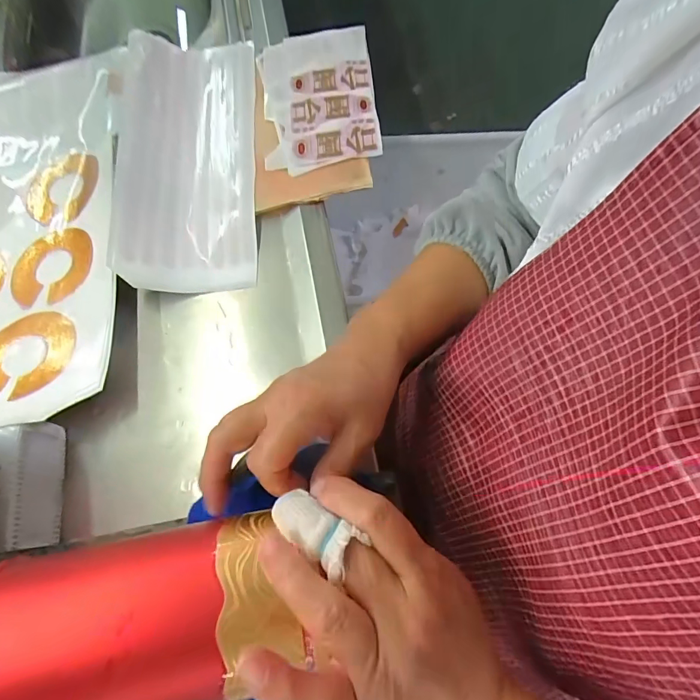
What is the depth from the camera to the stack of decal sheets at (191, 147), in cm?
43.3
